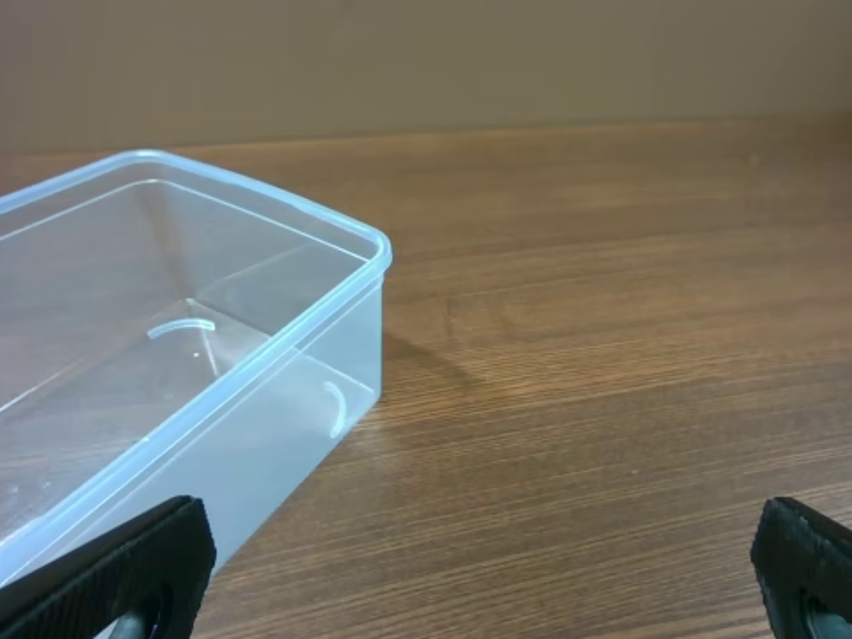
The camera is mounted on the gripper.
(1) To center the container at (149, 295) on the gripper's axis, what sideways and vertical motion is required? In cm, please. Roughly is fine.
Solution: 21 left / 7 down
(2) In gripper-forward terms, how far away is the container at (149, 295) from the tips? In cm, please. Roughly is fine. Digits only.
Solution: 26
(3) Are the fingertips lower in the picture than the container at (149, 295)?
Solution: yes
